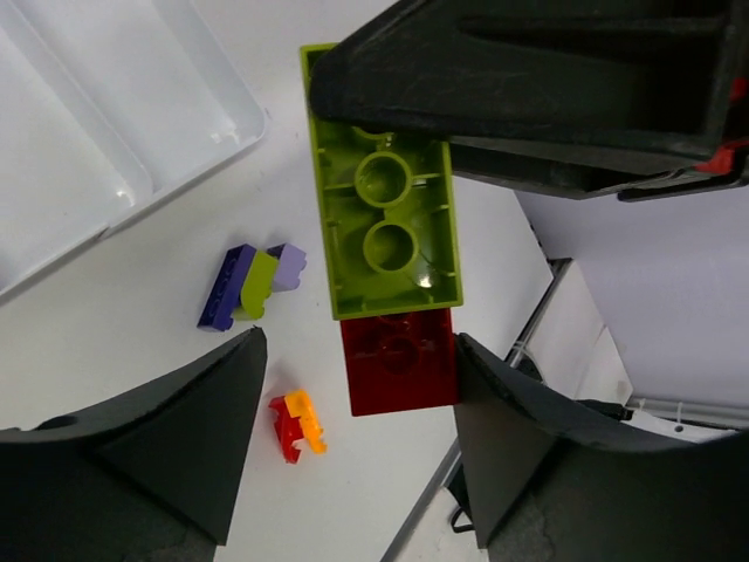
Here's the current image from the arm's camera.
**Question:** Between saying the tray at [125, 102] is on the photo's right and saying it is on the photo's left, which is the mistake, the first or the second?
**Answer:** The first

**Question:** If the two were slid sideways, each keeping its distance from the camera, until they overlapped in the picture, which of the purple brick at [293, 260] or the green brick at [386, 204] would be partly hidden?
**Answer:** The purple brick

